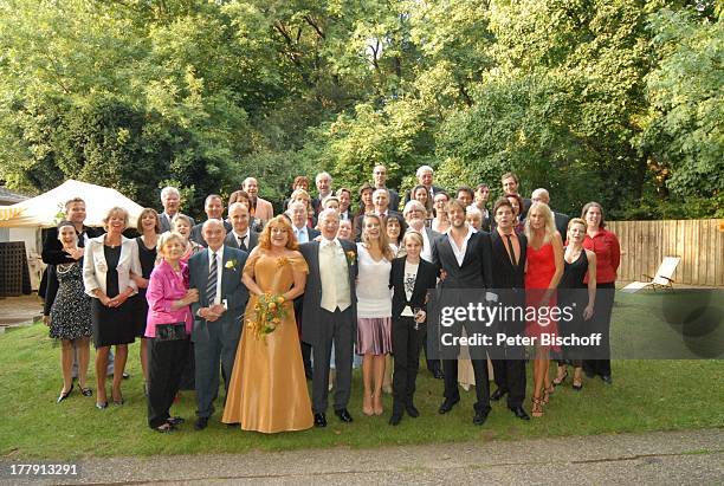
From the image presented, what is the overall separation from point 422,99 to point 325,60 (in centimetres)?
746

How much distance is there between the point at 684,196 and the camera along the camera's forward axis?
788 inches

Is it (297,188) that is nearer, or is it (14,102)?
(297,188)

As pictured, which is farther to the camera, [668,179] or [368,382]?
[668,179]

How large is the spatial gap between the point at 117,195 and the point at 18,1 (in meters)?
9.60

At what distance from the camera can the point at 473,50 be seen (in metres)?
24.0

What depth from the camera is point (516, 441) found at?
5676mm

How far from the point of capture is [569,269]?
22.6ft

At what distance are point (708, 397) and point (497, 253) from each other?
9.96ft

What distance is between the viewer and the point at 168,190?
25.6 feet

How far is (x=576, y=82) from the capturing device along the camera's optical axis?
17.9 m

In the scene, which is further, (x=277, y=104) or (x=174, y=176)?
(x=277, y=104)

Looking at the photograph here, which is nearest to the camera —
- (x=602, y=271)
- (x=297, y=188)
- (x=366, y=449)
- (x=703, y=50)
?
(x=366, y=449)

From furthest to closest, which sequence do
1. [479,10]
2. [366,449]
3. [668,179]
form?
1. [479,10]
2. [668,179]
3. [366,449]

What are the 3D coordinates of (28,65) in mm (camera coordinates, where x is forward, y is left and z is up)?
(19922, 10797, 5753)

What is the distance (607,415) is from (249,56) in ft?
75.0

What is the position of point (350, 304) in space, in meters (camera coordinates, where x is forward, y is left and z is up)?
(6.12, 0.11, -0.61)

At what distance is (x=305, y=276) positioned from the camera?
599 cm

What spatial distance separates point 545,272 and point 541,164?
13332 mm

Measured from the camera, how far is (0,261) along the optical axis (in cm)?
1869

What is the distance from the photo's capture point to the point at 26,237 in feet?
70.1

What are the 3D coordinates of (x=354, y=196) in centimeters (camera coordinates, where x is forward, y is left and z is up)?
(2225, 28, 167)

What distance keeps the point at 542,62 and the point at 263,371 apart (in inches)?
648
